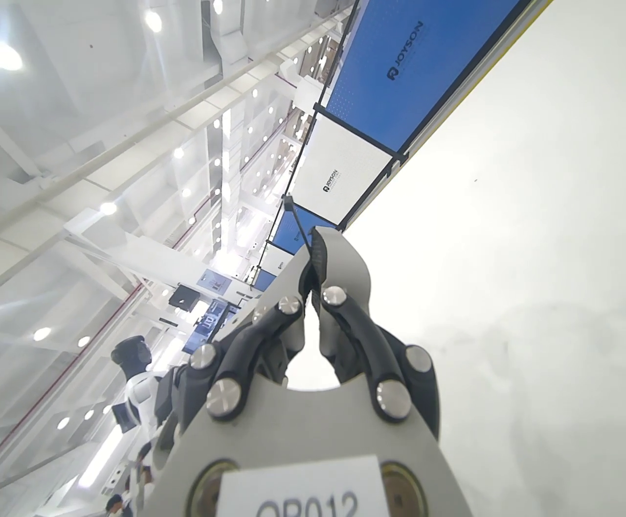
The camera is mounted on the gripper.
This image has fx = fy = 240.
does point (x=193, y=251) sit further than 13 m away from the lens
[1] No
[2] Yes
1
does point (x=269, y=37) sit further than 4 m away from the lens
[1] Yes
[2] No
1
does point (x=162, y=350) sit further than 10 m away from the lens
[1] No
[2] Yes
1
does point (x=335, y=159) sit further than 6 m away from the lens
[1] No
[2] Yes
1
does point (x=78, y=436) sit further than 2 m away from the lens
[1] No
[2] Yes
2
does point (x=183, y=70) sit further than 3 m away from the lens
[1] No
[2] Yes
2
